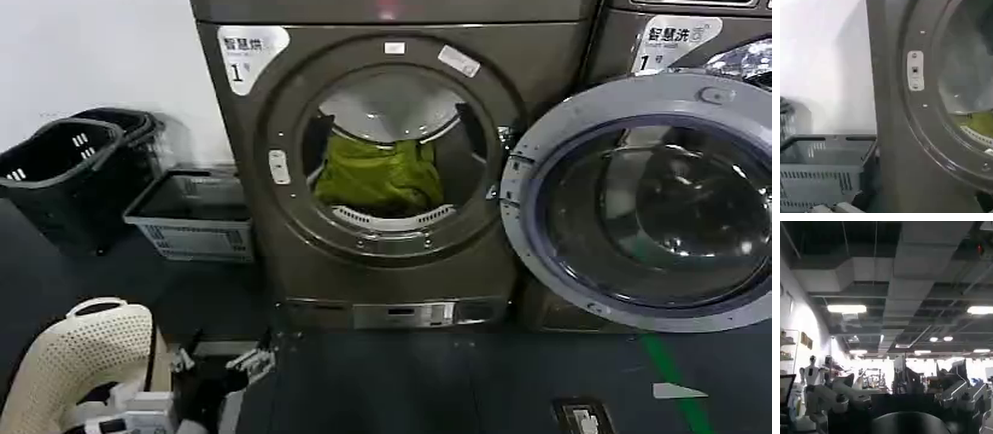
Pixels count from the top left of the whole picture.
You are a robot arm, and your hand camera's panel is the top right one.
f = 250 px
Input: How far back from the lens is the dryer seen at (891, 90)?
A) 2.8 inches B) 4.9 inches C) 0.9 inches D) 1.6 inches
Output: C
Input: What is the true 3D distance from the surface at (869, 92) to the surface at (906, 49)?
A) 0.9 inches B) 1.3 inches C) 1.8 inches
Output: B
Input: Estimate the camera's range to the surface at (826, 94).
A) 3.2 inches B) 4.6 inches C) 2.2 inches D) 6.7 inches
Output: C
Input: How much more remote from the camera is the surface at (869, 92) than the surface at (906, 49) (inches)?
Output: 1.3 inches
